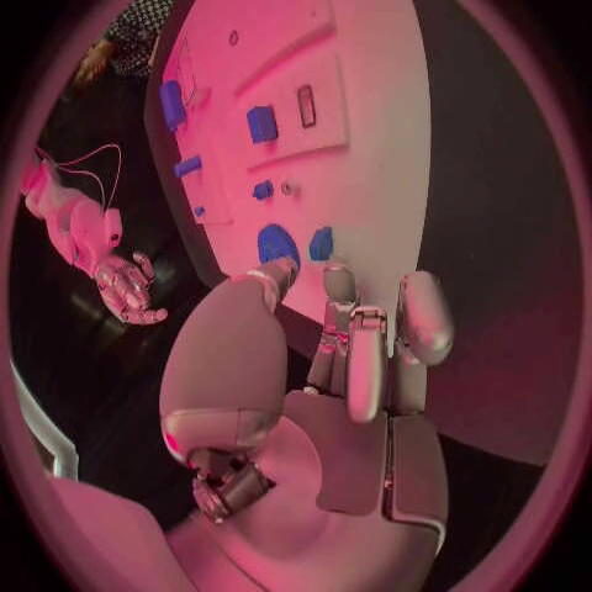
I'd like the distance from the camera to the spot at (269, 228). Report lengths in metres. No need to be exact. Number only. 0.18
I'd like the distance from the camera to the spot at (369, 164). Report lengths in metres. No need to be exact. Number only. 0.09
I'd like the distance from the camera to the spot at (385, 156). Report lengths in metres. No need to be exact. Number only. 0.08
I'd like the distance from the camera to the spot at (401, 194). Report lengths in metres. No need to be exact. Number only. 0.09
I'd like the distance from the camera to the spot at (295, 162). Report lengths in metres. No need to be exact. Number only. 0.12
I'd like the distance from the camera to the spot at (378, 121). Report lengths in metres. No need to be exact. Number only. 0.07
